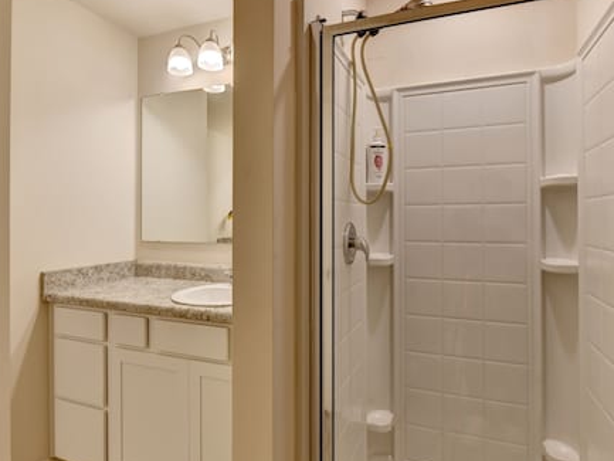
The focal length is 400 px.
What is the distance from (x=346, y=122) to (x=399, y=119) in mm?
299

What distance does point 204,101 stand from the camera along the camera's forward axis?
225cm

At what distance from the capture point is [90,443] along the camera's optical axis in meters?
1.84

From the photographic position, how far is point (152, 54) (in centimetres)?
239

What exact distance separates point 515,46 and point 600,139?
47cm

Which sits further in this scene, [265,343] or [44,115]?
[44,115]

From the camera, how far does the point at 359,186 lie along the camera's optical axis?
152cm

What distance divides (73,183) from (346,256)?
1533mm

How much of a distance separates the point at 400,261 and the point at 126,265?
1.62 m

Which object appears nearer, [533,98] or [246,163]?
[246,163]

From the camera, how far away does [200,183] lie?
7.47ft

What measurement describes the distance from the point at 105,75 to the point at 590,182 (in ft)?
7.79

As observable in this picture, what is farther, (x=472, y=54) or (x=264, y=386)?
(x=472, y=54)

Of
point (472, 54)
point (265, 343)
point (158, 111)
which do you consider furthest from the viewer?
point (158, 111)

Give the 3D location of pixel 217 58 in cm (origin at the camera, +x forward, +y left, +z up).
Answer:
(210, 49, 94)

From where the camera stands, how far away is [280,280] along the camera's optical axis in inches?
45.6

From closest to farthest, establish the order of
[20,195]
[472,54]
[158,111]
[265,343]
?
[265,343] → [472,54] → [20,195] → [158,111]

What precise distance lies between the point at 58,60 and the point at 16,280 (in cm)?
110

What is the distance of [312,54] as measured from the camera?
4.03ft

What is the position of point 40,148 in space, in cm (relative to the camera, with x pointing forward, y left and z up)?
(186, 129, 40)

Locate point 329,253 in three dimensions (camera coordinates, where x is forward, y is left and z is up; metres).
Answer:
(1.32, -0.07, -0.07)

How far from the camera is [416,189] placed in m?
1.62

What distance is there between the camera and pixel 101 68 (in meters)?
2.17
